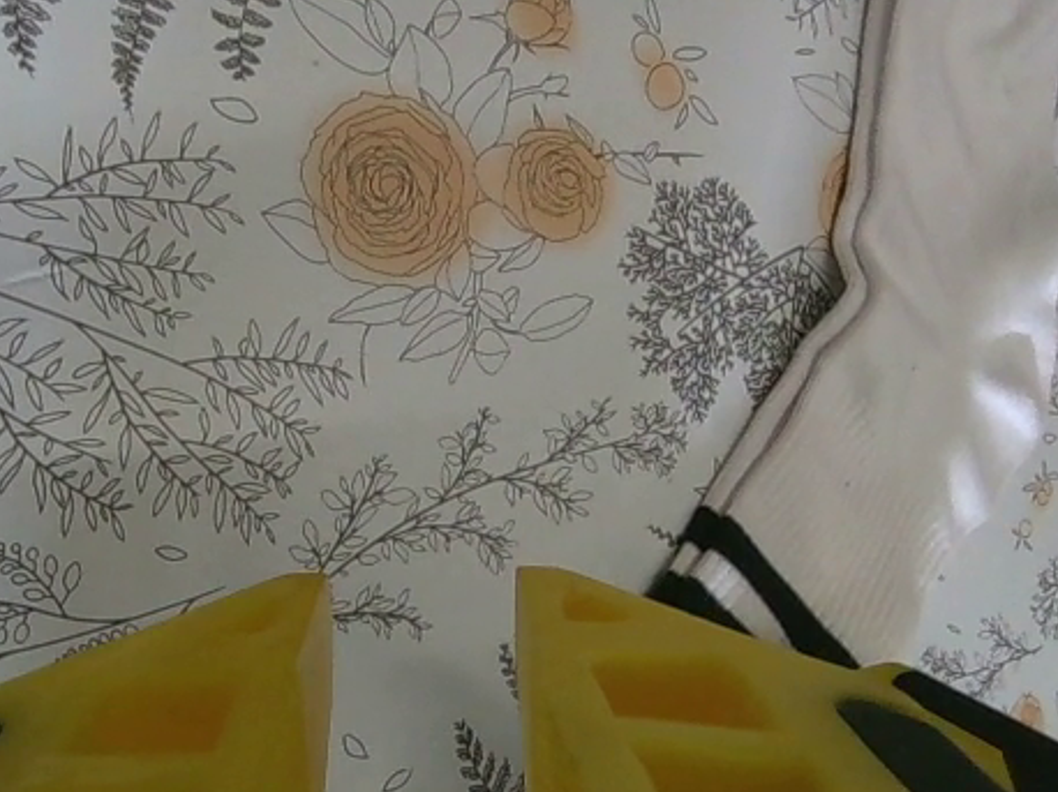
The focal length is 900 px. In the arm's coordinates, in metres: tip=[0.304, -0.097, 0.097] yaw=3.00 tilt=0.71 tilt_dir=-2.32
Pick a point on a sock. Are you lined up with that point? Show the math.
Sock: pixel (948, 310)
Spot straight below the gripper: (220, 518)
Error right in the image ≈ 0.216 m
Error up in the image ≈ 0.044 m
Image right, in the arm's axes = (cos(yaw), sin(yaw)) = (cos(3.00), sin(3.00)) = (-0.990, 0.141)
Image up, in the arm's axes = (-sin(yaw), cos(yaw)) = (-0.141, -0.990)
Move = error right × image right + error up × image up = 0.216 × (-0.990, 0.141) + 0.044 × (-0.141, -0.990) = (-0.220, -0.013) m
Goal = tip + move = (0.304, -0.097) + (-0.220, -0.013) = (0.084, -0.110) m
Length of the move = √((-0.220)² + (-0.013)²) = 0.220 m
Lined up (within 0.02 m)? 0.220 ≥ 0.02, so no
